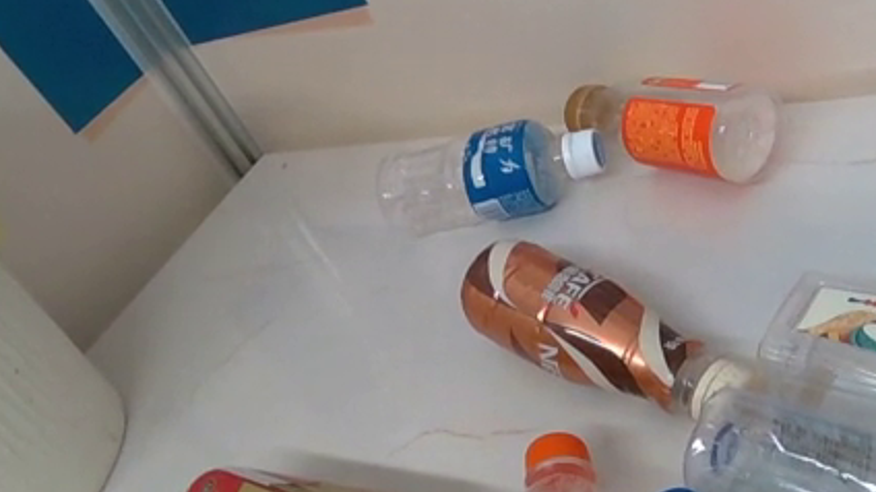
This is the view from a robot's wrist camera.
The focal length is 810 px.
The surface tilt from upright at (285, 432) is 90 degrees.
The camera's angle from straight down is 57 degrees.
